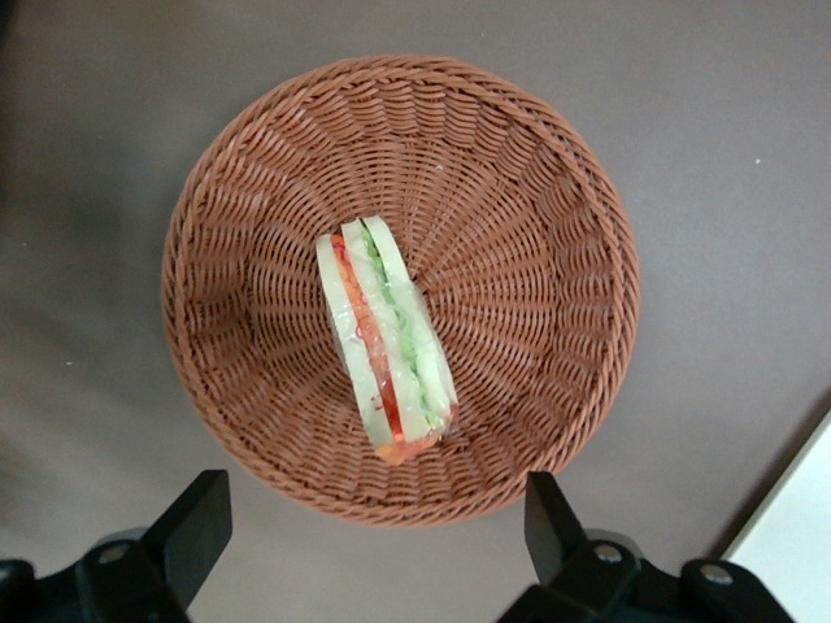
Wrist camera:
The sandwich at (386, 339) stays put; if you carried the basket at (547, 258) there, would you move it right or left across the image? -> left
To avoid the sandwich at (386, 339), does the gripper need to move down or up in the image? -> down
Gripper should close in on the basket at (547, 258). Down or up in the image? -> up
